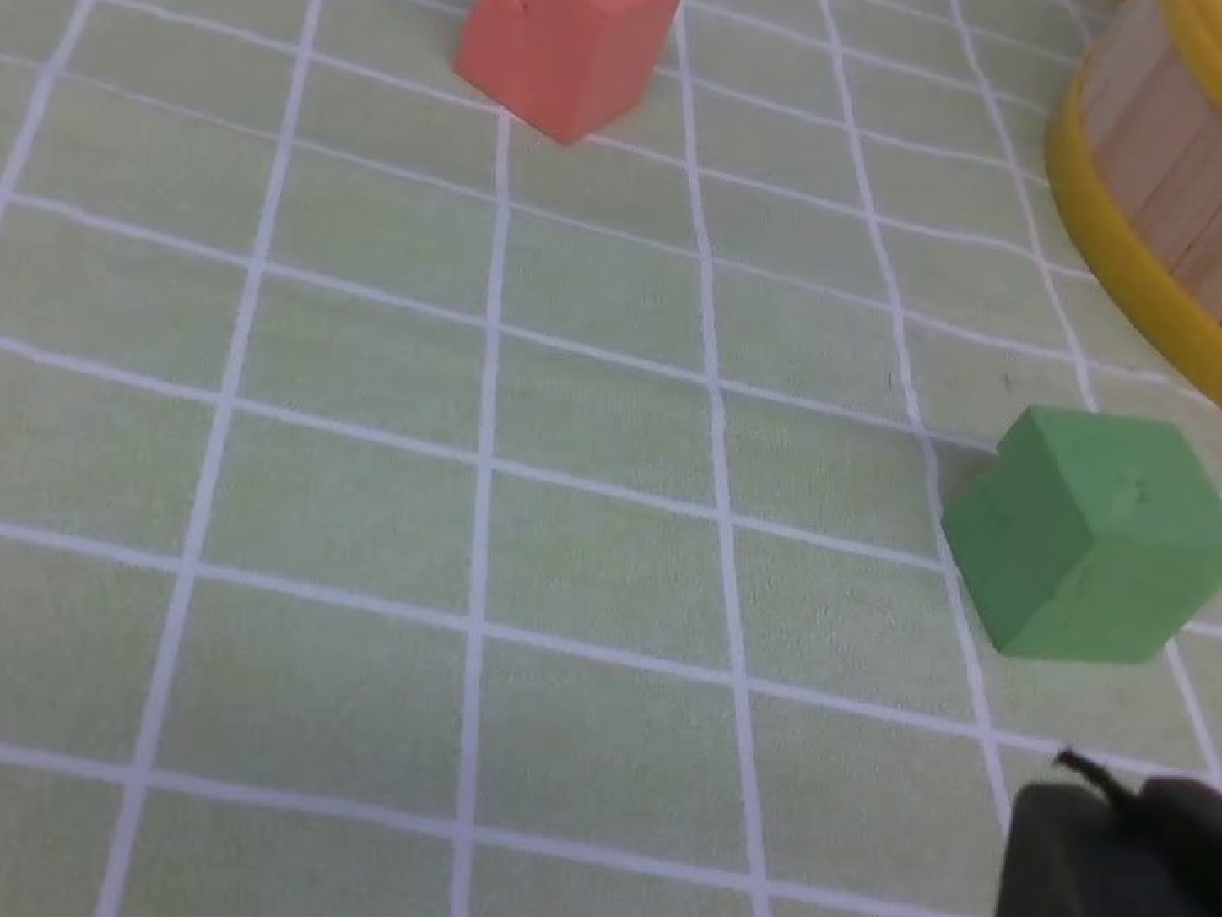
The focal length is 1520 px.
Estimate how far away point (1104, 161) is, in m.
0.397
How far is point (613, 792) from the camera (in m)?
0.240
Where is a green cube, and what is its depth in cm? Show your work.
Pixel: (1092, 531)
Edges: (988, 635), (1183, 440)
Apparent span = √((1183 - 988)² + (635 - 440)²) = 276 px
Real span ≈ 5.3 cm
Distance = focal length · real span / apparent span = 1520 · 5.3 / 276 = 29.2 cm
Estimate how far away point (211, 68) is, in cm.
33.4
